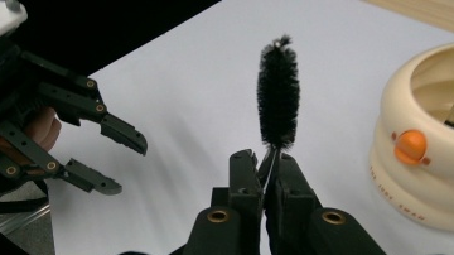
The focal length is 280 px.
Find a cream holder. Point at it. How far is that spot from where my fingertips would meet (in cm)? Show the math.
Where the fingertips would meet: pixel (253, 167), depth ≈ 11.2 cm
Cream holder: pixel (435, 160), depth ≈ 14.8 cm
Ahead = object depth - fingertip depth = 14.8 - 11.2 = 3.6 cm
Right of the fingertips ≈ 10.2 cm
Down from the fingertips ≈ -0.1 cm
Straight-line distance = √(ahead² + right² + down²) = √(3.6² + 10.2² + (-0.1)²) = 10.8 cm
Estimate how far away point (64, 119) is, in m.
0.26
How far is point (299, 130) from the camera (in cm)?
29.2
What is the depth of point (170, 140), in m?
0.34
